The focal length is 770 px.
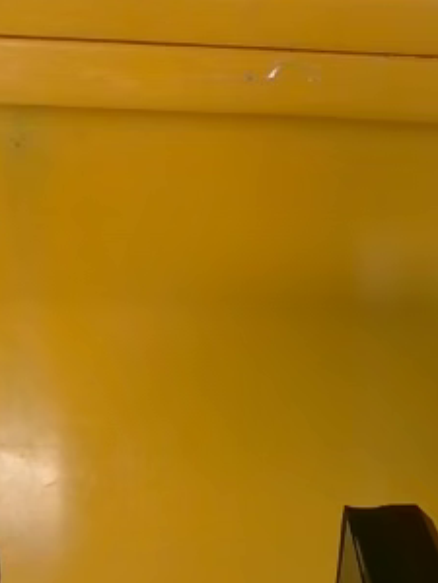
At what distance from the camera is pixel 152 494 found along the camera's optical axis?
0.977ft

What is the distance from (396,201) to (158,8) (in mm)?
121

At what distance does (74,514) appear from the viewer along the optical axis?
0.30 metres

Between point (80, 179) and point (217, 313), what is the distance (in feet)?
0.22

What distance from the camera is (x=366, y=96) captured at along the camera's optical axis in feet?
0.57

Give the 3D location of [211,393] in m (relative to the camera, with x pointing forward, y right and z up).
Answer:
(0.281, -0.003, -0.035)

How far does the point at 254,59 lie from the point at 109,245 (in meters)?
0.10

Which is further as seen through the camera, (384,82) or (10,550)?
(10,550)

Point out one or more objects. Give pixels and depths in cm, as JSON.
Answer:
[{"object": "yellow bin", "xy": [199, 309], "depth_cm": 26.6}]

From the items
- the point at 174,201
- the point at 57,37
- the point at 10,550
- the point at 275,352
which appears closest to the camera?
the point at 57,37

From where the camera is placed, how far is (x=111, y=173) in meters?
0.24

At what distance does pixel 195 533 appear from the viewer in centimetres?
30.7

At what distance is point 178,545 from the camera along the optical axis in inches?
12.15

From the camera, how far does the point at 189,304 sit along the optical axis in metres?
0.27

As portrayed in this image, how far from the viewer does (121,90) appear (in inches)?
6.68

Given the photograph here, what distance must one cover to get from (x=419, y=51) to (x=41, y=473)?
0.665ft

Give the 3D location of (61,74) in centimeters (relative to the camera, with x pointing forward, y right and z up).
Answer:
(16.7, -3.6, 4.9)

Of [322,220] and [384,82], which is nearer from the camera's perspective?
[384,82]
